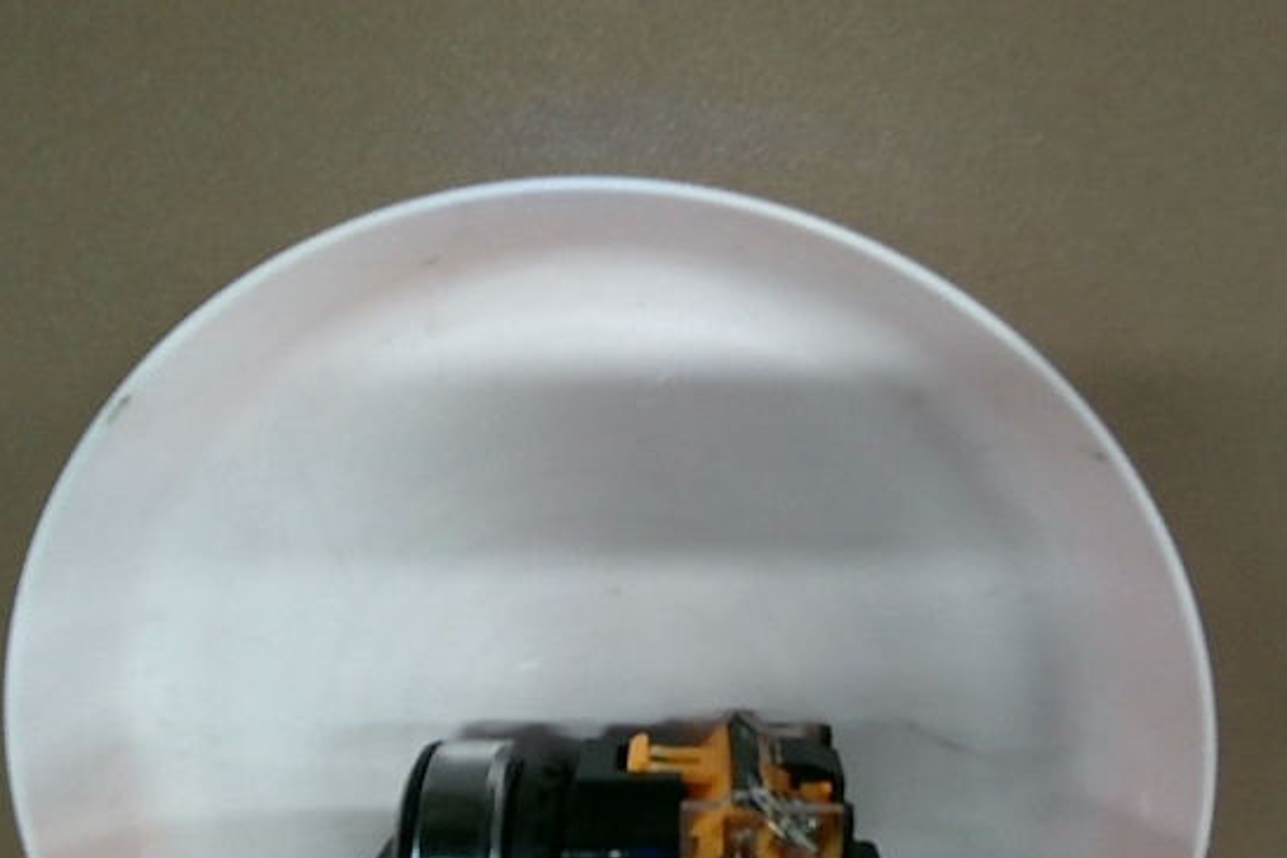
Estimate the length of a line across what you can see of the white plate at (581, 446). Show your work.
Real size ~ 17.2 cm
Edge pixels: (22, 589), (1189, 595)
Size in the image = sqrt((1189 - 22)**2 + (595 - 589)**2) = 1167 px
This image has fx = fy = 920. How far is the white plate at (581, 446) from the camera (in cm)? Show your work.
Distance from the camera = focal length * real size / size in the image = 920 * 17.2 / 1167 = 13.6 cm
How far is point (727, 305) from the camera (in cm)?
13.4
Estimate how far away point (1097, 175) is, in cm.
13.5
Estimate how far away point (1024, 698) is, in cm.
15.2
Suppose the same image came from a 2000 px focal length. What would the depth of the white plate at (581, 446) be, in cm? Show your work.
Distance from the camera = focal length * real size / size in the image = 2000 * 17.2 / 1167 = 29.5 cm
